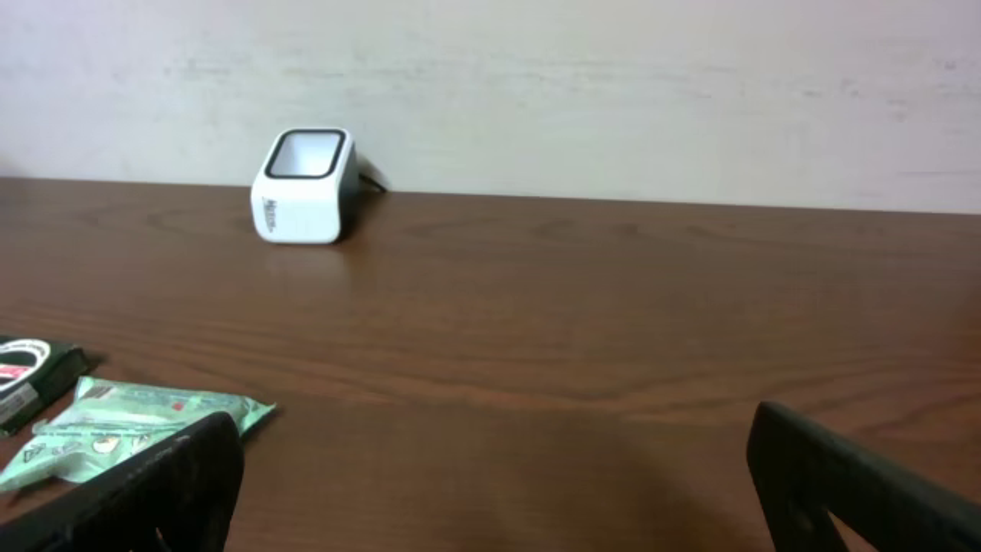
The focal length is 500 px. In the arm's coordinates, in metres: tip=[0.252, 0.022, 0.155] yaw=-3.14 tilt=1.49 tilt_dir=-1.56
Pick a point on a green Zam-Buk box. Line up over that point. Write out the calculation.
Green Zam-Buk box: at (42, 365)
Going straight down, the gripper lands: below the picture
Gap right in the picture ~ -0.287 m
Gap up in the picture ~ 0.176 m
Picture right, in the arm's axes = (cos(yaw), sin(yaw)) = (cos(-3.14), sin(-3.14)) = (-1.000, -0.002)
Picture up, in the arm's axes = (-sin(yaw), cos(yaw)) = (0.002, -1.000)
Move = gap right * picture right + gap up * picture up = -0.287 * (-1.000, -0.002) + 0.176 * (0.002, -1.000) = (0.287, -0.175) m
Target = tip + move = (0.252, 0.022) + (0.287, -0.175) = (0.539, -0.153) m
Distance to move = sqrt(0.287**2 + (-0.175)**2) = 0.336 m
Lined up before the move (within 0.02 m)? 0.336 >= 0.02, so no
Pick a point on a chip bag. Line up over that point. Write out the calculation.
Chip bag: at (120, 416)
Going straight down, the gripper lands: below the picture
Gap right in the picture ~ -0.207 m
Gap up in the picture ~ 0.131 m
Picture right, in the arm's axes = (cos(yaw), sin(yaw)) = (cos(-3.14), sin(-3.14)) = (-1.000, -0.002)
Picture up, in the arm's axes = (-sin(yaw), cos(yaw)) = (0.002, -1.000)
Move = gap right * picture right + gap up * picture up = -0.207 * (-1.000, -0.002) + 0.131 * (0.002, -1.000) = (0.207, -0.131) m
Target = tip + move = (0.252, 0.022) + (0.207, -0.131) = (0.459, -0.109) m
Distance to move = sqrt(0.207**2 + (-0.131)**2) = 0.245 m
Lined up before the move (within 0.02 m)? 0.245 >= 0.02, so no
